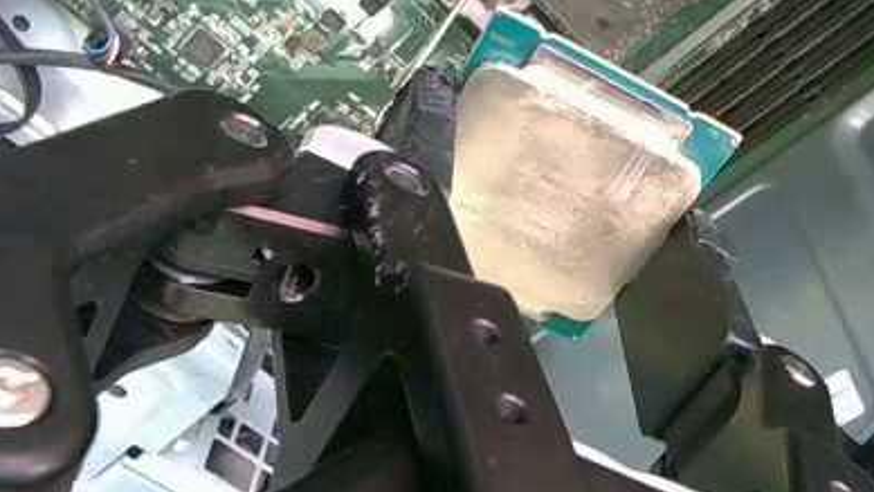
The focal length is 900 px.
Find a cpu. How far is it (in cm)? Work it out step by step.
Location: (569, 189)
Opposite edges: (455, 126), (661, 240)
Size in the image = √((661 - 455)² + (240 - 126)²) = 235 px
Actual size ≈ 4.0 cm
Distance = focal length × actual size / size in the image = 900 × 4.0 / 235 = 15.3 cm
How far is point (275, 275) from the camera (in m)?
0.11
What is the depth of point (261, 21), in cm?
29.0
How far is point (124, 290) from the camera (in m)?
0.09
